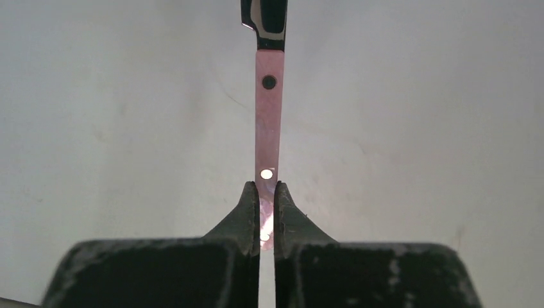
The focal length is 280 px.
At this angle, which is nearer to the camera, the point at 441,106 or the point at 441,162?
the point at 441,106

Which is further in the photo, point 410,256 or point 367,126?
point 367,126

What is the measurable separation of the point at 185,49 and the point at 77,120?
0.331 feet

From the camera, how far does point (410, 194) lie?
0.24 metres

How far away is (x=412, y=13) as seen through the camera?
0.17 m

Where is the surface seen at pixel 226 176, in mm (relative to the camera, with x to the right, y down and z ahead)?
(-39, 18, 229)

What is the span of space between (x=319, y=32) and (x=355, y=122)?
7.0cm

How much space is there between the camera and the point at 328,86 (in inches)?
7.67

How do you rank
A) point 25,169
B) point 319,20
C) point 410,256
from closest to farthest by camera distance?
point 410,256
point 319,20
point 25,169

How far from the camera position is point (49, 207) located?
242 mm

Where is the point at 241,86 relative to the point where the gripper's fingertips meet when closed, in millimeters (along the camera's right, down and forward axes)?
(-21, -66, 45)

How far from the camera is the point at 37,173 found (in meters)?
0.23

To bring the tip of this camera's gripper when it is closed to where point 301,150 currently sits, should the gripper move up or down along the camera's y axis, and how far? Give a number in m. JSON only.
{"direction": "up", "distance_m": 0.021}

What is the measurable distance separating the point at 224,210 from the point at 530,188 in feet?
0.88

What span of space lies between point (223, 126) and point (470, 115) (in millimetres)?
187

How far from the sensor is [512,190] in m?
0.24

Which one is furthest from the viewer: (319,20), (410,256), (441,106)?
(441,106)

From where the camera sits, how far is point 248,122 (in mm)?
207

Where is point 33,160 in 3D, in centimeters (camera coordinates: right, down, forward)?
(-19.3, 0.5, 22.0)

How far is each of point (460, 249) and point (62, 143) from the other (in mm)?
371

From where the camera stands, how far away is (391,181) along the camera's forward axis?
0.23m

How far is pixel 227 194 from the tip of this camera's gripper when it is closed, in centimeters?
9.7

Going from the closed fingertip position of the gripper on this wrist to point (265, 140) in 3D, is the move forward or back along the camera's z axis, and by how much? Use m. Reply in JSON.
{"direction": "back", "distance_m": 0.025}

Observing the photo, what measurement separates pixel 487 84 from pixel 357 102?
9.3 cm

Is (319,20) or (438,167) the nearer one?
(319,20)

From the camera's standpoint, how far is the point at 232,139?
213mm

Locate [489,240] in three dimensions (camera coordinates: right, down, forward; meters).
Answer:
(0.212, 0.083, 0.267)
